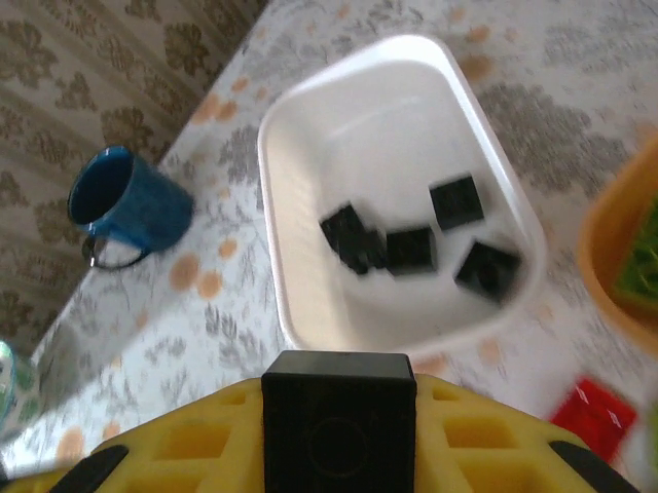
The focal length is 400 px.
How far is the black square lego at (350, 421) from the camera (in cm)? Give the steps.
Actual size ≈ 2.7 cm
Opposite edges: (263, 421), (414, 421)
Size in pixels = 414 - 263 = 151 px
Distance from the camera = focal length × actual size / size in pixels = 400 × 2.7 / 151 = 7.2 cm
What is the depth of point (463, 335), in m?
0.209
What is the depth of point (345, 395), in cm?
7.1
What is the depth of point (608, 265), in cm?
23.2
